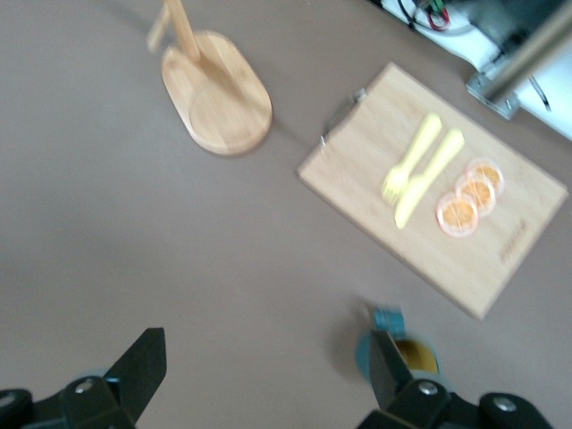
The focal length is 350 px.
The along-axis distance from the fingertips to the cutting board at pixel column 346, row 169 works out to 362 mm.
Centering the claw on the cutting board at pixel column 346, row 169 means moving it 95 mm to the right and 104 mm up.
